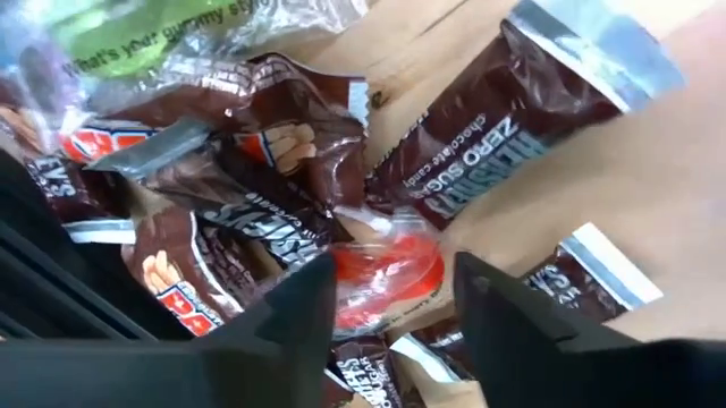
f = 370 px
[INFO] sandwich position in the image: can't see any sandwich
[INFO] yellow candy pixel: not in view
